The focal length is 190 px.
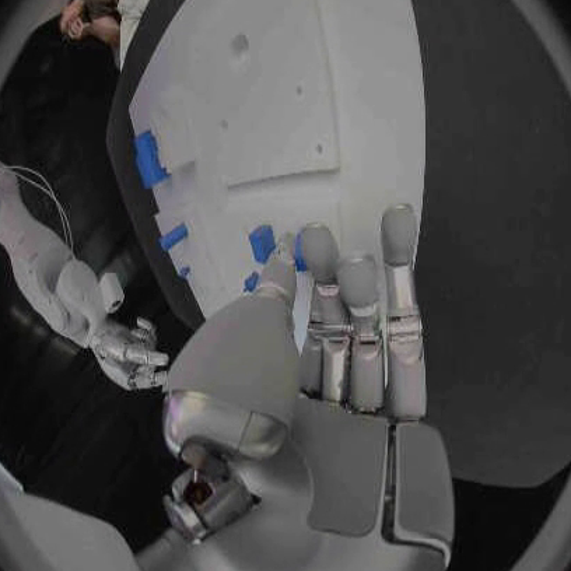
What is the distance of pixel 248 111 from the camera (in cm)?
10.9

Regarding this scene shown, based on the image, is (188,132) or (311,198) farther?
(188,132)

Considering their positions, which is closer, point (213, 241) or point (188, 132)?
point (188, 132)

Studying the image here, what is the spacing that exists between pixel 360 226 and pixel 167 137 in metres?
0.207

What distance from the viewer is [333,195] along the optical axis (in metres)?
0.116

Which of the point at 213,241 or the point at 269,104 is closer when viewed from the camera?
the point at 269,104

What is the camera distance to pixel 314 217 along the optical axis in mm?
124

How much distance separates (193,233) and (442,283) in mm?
257

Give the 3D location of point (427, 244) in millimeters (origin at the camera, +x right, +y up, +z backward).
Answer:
(87, 20, -95)

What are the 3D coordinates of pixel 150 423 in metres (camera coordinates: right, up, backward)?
(-0.633, -0.517, -0.661)

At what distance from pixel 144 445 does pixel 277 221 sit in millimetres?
969

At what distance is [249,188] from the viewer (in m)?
0.152

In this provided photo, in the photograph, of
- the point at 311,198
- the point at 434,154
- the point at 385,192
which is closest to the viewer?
the point at 434,154

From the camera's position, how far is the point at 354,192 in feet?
0.352

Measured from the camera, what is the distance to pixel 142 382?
0.855 ft

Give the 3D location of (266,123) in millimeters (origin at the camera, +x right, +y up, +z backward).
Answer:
(-12, 85, -108)

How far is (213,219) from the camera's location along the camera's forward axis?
0.666 ft

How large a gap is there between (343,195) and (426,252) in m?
0.060

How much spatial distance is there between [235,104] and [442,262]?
0.165m

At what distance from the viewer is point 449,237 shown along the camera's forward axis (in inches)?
3.32

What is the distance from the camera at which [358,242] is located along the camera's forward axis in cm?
12.2

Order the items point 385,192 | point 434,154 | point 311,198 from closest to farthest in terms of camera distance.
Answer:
point 434,154 → point 385,192 → point 311,198

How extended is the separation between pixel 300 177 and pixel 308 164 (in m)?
0.016
